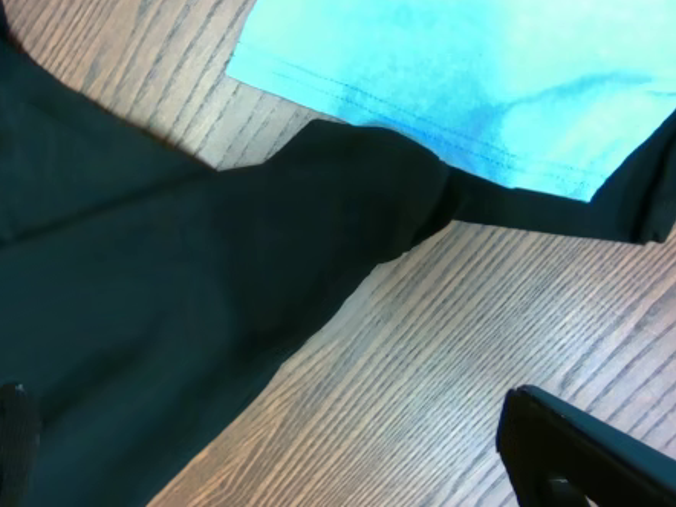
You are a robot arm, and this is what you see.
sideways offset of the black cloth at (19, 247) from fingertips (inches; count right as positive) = -5.3
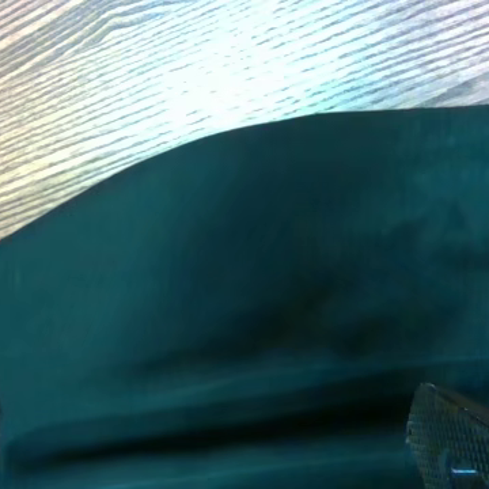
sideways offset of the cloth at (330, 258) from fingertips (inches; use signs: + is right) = 2.4
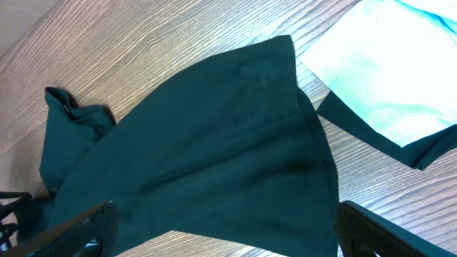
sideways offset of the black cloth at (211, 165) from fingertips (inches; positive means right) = -1.0
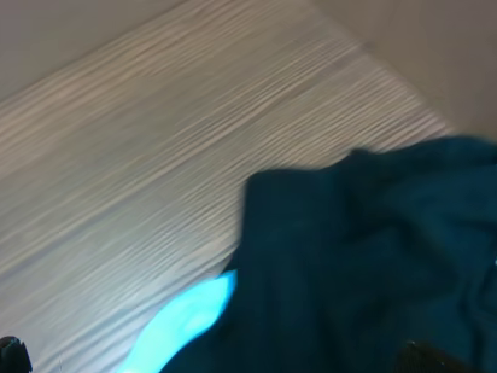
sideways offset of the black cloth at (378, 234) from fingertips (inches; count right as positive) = 5.2
